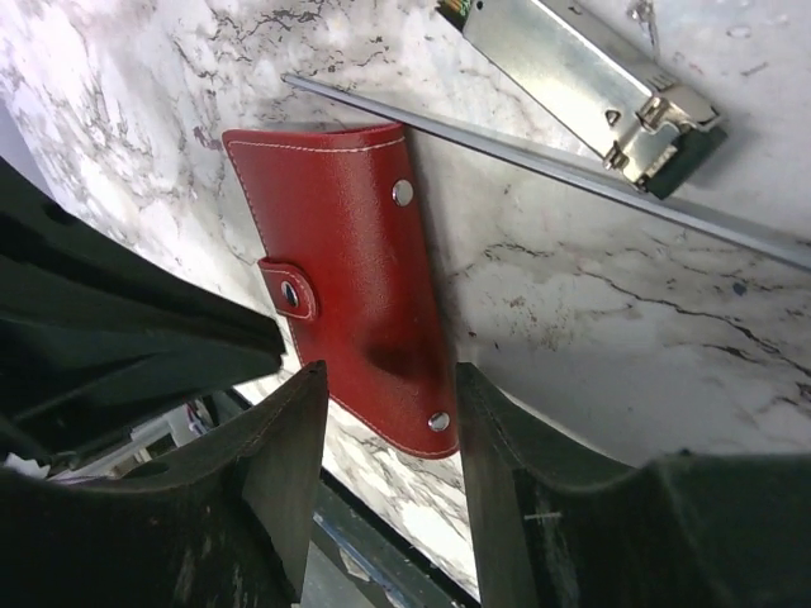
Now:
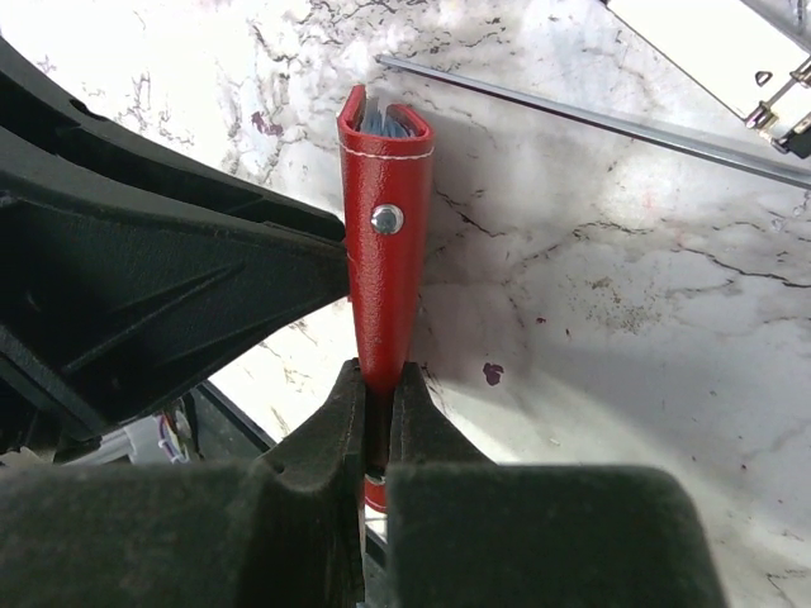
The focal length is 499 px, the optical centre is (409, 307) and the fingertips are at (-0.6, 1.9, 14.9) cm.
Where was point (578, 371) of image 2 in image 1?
[511, 382]
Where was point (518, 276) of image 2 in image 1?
[446, 292]
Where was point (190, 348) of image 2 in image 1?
[132, 398]
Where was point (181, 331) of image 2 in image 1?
[123, 388]
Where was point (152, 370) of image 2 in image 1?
[99, 410]
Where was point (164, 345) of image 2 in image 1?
[108, 400]
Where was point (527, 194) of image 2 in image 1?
[438, 213]
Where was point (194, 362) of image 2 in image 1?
[138, 407]
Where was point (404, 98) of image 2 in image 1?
[316, 116]
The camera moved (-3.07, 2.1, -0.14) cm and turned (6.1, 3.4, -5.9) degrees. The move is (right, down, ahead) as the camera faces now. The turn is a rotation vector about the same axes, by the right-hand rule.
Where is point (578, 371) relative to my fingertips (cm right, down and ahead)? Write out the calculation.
In image 1: (511, 382)
Lens distortion: small
Without the rotation = (511, 382) rotated by (-6.1, -3.4, 5.9) degrees = (471, 445)
Parallax in x = 471 - 578 = -107 px
Pixels from centre = 471 - 409 = 62 px
Depth = (focal length * move right - pixels from centre * move ahead) / parallax = (499 * (-3.07) - 62 * (-0.14)) / (-107) = (-1531.93 - (-8.68)) / (-107) = -1523.25 / (-107) = 14.2 cm
Right of the camera = (x - centre x) * depth / focal length = (578 - 409) * 14.2 / 499 = 4.8 cm
Down from the camera = (y - centre y) * depth / focal length = (371 - 307) * 14.2 / 499 = 1.8 cm
Offset = (right, down, depth) - fingertips = (4.8, 1.8, 14.2) - (-0.6, 1.9, 14.9) = (5.4, -0.1, -0.7) cm
Between the fingers? no
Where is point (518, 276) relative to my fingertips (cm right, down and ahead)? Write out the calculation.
In image 1: (446, 292)
Lens distortion: small
Without the rotation = (446, 292) rotated by (-6.1, -3.4, 5.9) degrees = (415, 347)
Parallax in x = 415 - 518 = -103 px
Pixels from centre = 415 - 409 = 6 px
Depth = (focal length * move right - pixels from centre * move ahead) / parallax = (499 * (-3.07) - 6 * (-0.14)) / (-103) = (-1531.93 - (-0.84)) / (-103) = -1531.09 / (-103) = 14.9 cm
Right of the camera = (x - centre x) * depth / focal length = (518 - 409) * 14.9 / 499 = 3.3 cm
Down from the camera = (y - centre y) * depth / focal length = (276 - 307) * 14.9 / 499 = -0.9 cm
Offset = (right, down, depth) - fingertips = (3.3, -0.9, 14.9) - (-0.6, 1.9, 14.9) = (3.9, -2.8, 0.0) cm
Between the fingers? no
